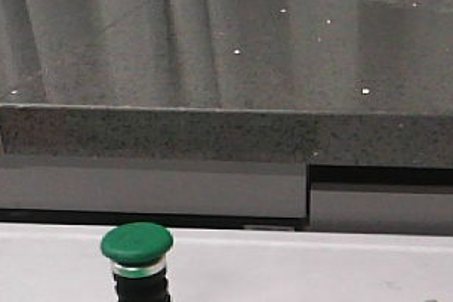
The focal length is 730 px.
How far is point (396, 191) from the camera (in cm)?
53.9
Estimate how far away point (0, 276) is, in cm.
50.8
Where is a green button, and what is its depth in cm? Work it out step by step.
Location: (141, 242)
Edge pixels: (101, 244), (172, 244)
Apparent size = 172 - 101 = 71 px
Physical size: about 3.7 cm
Depth = focal length * physical size / apparent size = 730 * 3.7 / 71 = 38.0 cm
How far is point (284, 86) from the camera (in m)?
0.559
